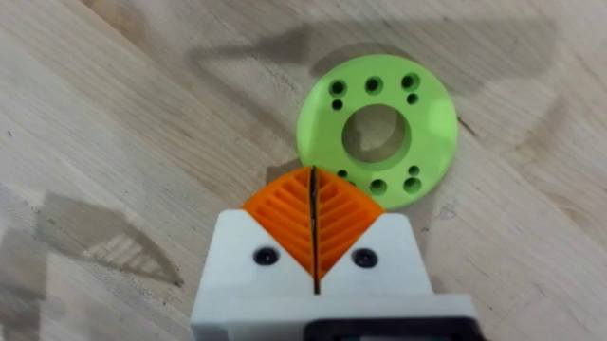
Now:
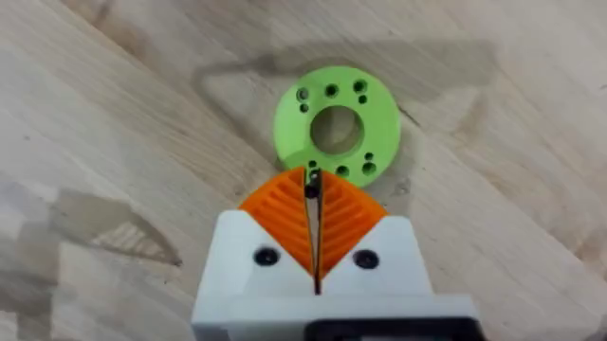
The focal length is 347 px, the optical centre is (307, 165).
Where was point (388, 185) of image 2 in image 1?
[434, 207]
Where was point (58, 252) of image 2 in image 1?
[45, 263]
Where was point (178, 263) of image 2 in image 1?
[179, 283]
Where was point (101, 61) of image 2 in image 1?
[92, 45]
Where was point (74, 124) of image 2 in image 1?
[62, 119]
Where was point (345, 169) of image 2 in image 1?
[382, 183]
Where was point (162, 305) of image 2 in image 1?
[161, 328]
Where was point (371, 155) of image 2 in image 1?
[416, 169]
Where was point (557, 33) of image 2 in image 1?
out of view
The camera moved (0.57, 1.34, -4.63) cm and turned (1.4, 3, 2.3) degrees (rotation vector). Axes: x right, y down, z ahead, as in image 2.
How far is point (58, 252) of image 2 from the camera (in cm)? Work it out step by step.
Same point in image 1: (45, 263)
Lens distortion: small
With the camera's turn undone = (45, 263) rotated by (-1.4, -3, -2.3) degrees = (18, 288)
Disparity in x = 18 - 58 = -40 px
Pixels from centre = 18 - 307 = -289 px
Depth = (focal length × move right - pixels from centre × move ahead) / disparity = (347 × 0.57 - (-289) × (-4.63)) / (-40) = (197.79 - 1338.07) / (-40) = -1140.28 / (-40) = 28.5 cm
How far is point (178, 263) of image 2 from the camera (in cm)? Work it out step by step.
Same point in image 1: (179, 283)
Lens distortion: small
With the camera's turn undone = (179, 283) rotated by (-1.4, -3, -2.3) degrees = (162, 301)
Disparity in y = 301 - 263 = 38 px
Pixels from centre = 301 - 165 = 136 px
Depth = (focal length × move down - pixels from centre × move ahead) / disparity = (347 × 1.34 - 136 × (-4.63)) / 38 = (464.98 - (-629.68)) / 38 = 1094.66 / 38 = 28.8 cm
